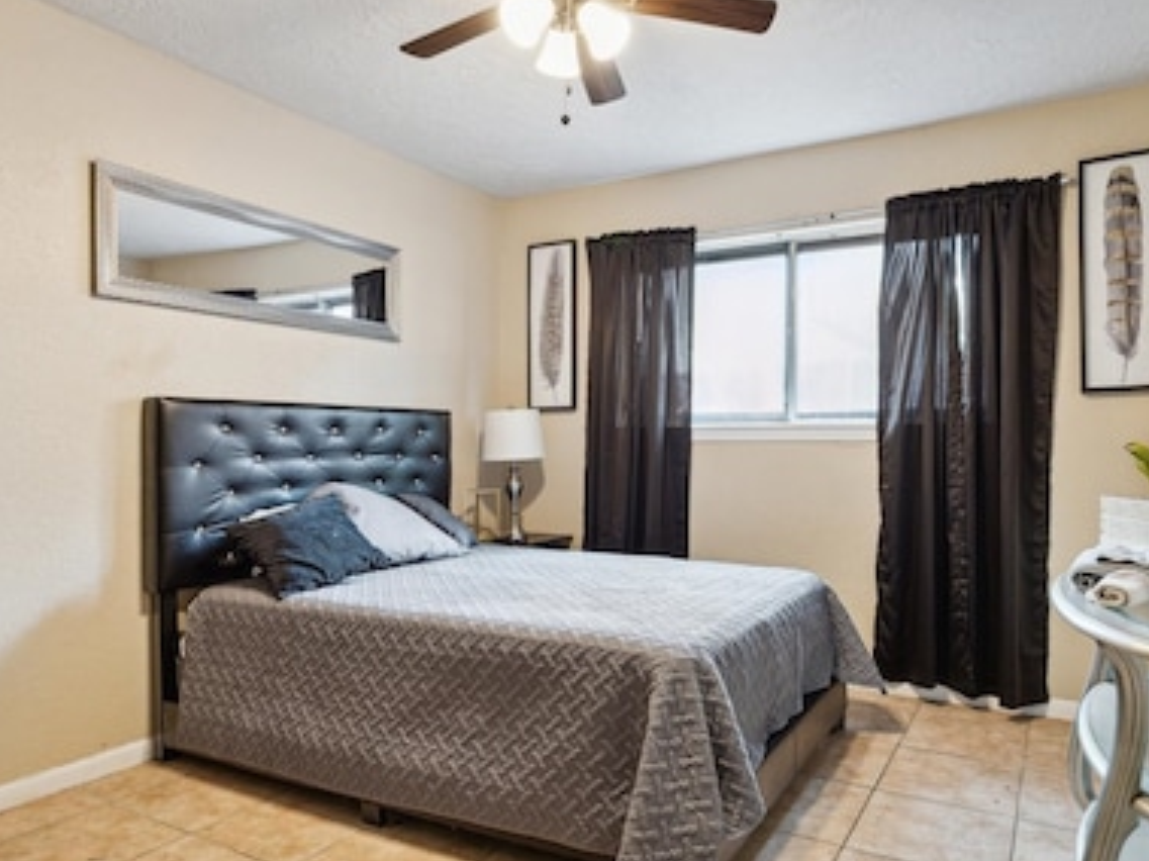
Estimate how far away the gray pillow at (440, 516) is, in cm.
355.3
